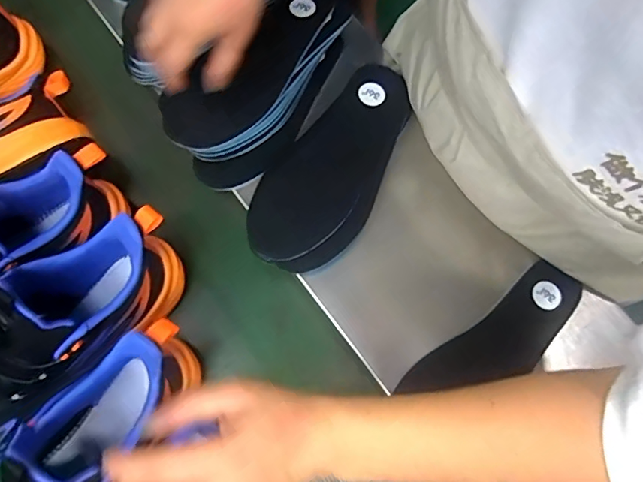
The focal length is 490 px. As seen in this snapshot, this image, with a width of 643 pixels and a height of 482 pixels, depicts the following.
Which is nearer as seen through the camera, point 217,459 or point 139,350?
point 217,459

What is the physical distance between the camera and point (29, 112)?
1.551 feet

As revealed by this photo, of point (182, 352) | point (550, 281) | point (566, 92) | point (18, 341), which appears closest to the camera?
point (566, 92)

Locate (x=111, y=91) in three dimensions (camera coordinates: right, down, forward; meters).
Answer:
(-0.230, -0.164, 0.530)

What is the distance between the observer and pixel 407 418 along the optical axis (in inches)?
10.69

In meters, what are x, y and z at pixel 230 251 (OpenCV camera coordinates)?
(-0.092, 0.011, 0.492)

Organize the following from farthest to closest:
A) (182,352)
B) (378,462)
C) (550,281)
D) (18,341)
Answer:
(550,281), (182,352), (18,341), (378,462)

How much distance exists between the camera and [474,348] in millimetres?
456

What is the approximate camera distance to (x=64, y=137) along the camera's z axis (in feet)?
1.469

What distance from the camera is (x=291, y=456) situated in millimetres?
264

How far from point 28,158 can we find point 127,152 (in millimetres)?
98

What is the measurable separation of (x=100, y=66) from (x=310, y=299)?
35.0 cm

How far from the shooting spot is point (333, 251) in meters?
0.459

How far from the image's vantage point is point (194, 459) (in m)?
0.250

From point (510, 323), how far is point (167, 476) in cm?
34.2

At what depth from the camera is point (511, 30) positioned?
0.235 meters

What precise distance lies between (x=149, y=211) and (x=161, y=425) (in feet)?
0.590

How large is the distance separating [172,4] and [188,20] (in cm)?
1.6

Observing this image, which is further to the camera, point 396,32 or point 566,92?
point 396,32

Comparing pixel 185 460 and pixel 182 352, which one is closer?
pixel 185 460

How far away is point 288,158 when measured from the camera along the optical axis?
0.484 meters

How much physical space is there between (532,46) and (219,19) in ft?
0.759

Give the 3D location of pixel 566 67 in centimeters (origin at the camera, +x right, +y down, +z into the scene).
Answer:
(11.1, -7.8, 22.5)
